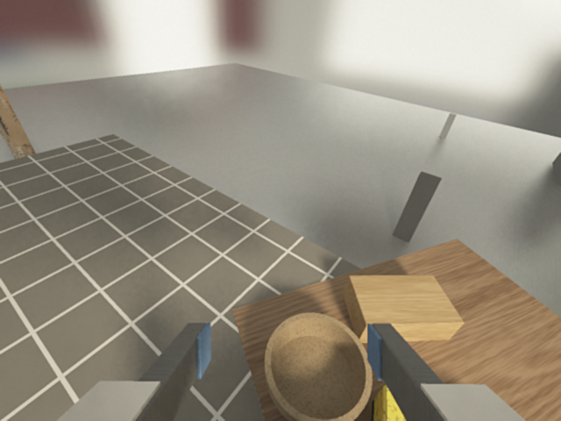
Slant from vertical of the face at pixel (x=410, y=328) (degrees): 1
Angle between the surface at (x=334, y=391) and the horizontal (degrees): 0
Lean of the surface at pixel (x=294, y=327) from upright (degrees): 6
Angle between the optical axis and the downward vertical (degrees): 53
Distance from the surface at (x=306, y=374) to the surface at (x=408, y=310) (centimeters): 11
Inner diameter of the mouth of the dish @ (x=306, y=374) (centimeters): 7
